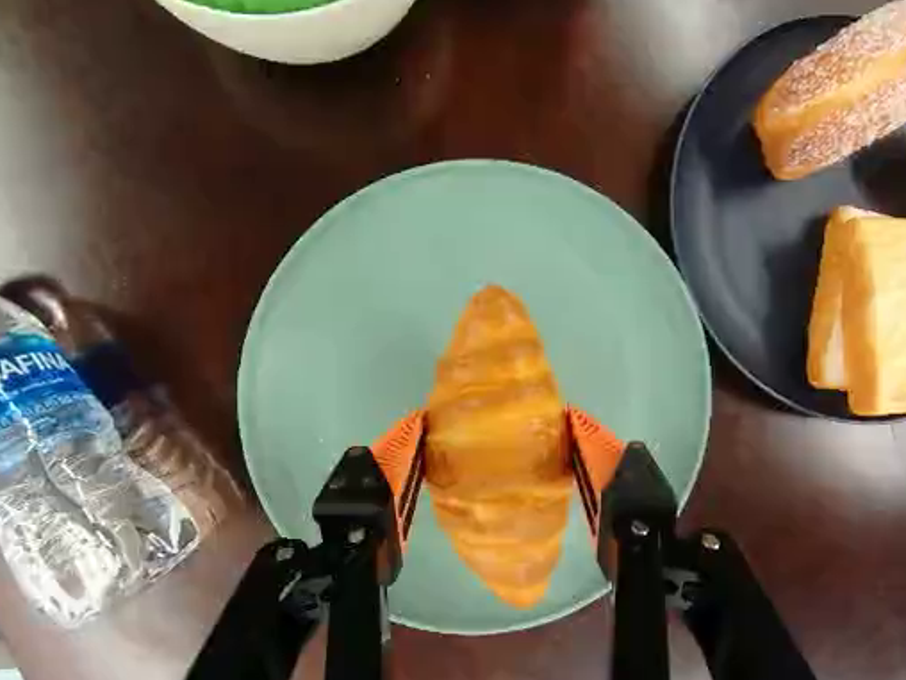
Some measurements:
distance between the black plate at pixel x=746, y=227 and the green plate at pixel x=362, y=304	235 mm
width (the croissant at pixel x=496, y=459)	57 mm
depth reading for the croissant at pixel x=496, y=459	167 mm
